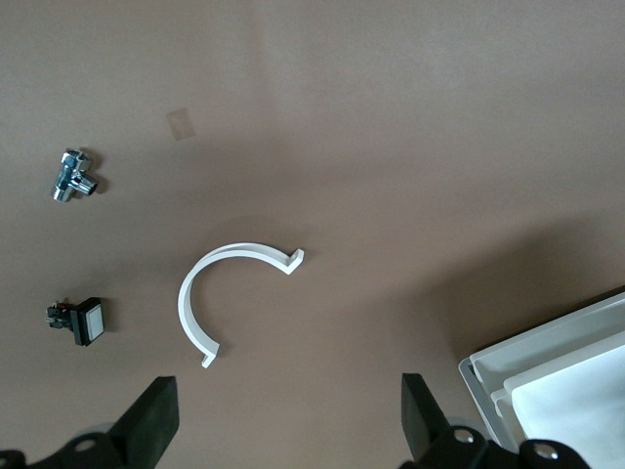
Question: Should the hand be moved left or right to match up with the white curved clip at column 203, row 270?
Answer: Left.

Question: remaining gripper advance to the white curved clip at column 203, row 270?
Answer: 11.5 in.

